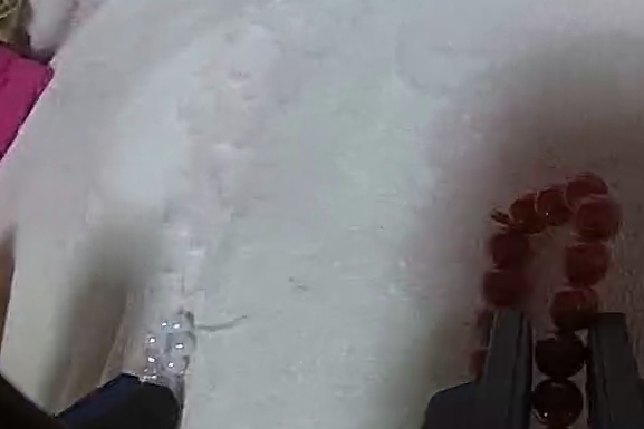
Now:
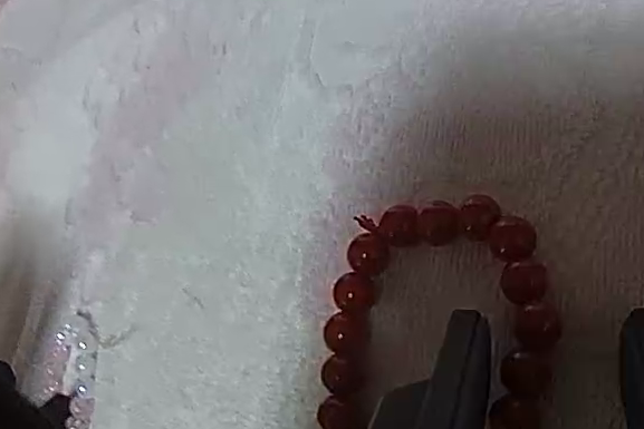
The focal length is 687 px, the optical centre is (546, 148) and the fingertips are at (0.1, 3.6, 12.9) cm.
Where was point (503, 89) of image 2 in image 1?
[590, 84]
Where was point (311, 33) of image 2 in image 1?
[407, 38]
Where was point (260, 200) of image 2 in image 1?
[364, 193]
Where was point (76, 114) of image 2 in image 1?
[171, 119]
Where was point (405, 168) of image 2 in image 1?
[502, 159]
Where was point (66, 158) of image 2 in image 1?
[162, 161]
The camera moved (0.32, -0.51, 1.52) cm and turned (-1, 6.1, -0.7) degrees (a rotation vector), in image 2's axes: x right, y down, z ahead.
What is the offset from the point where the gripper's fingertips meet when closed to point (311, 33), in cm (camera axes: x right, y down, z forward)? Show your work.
In image 1: (407, 38)
Lens distortion: too large to triangulate
Estimated depth ~ 20.0 cm
Right of the camera ~ -7.2 cm
Down from the camera ~ -3.5 cm
Offset = (right, down, depth) - fingertips = (-7.2, -3.5, 20.0) - (0.1, 3.6, 12.9) = (-7.3, -7.1, 7.1) cm
Between the fingers? no
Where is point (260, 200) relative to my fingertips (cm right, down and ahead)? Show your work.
In image 1: (364, 193)
Lens distortion: too large to triangulate
Estimated depth ~ 17.7 cm
Right of the camera ~ -7.8 cm
Down from the camera ~ 1.4 cm
Offset = (right, down, depth) - fingertips = (-7.8, 1.4, 17.7) - (0.1, 3.6, 12.9) = (-7.9, -2.2, 4.8) cm
Between the fingers? no
